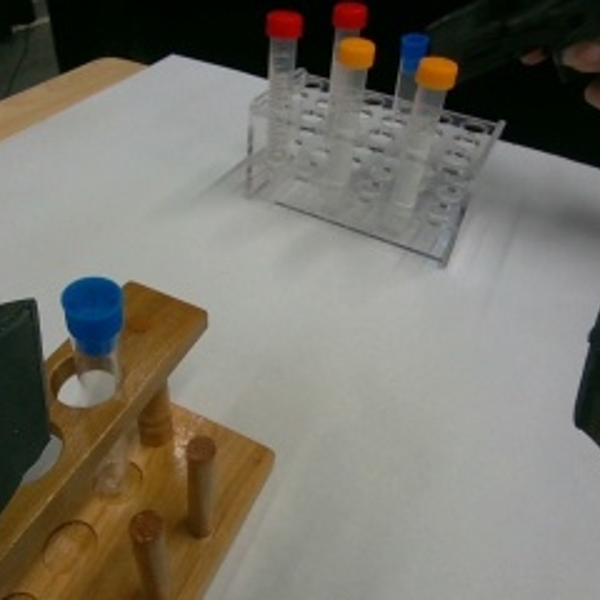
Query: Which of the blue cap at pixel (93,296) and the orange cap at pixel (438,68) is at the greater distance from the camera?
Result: The orange cap is the more distant one.
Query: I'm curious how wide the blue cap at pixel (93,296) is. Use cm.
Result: About 1.4cm, judging by the image.
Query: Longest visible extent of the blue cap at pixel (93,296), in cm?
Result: I'd say 2.1cm.
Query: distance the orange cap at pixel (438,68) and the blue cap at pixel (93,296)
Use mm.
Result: Roughly 242mm.
